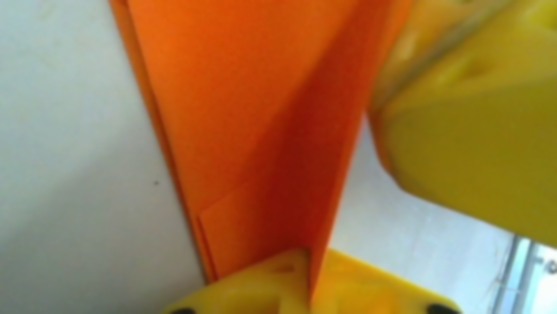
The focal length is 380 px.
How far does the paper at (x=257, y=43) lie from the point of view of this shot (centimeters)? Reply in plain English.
Somewhere near 8.2 cm.
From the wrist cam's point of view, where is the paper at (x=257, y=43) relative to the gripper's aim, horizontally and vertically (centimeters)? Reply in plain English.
Shift it 1.2 cm to the left and 5.3 cm up.
